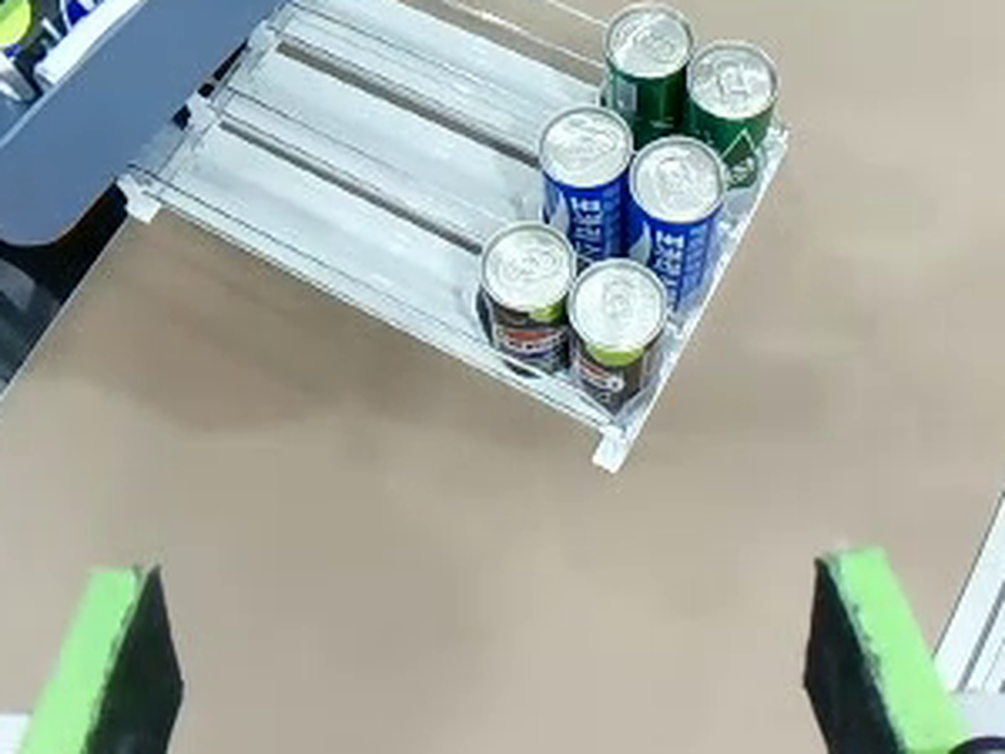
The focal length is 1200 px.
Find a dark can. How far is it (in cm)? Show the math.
Pixel: (618, 299)
Endpoints: (574, 336), (661, 336)
Size in the image = 661 - 574 = 87 px
Physical size ≈ 4.5 cm
Distance from the camera = focal length × physical size / size in the image = 1200 × 4.5 / 87 = 62.1 cm
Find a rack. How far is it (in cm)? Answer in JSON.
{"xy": [360, 149], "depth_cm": 81.7}
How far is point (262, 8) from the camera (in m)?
0.632
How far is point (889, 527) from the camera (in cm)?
67.8
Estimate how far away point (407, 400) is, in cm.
73.9
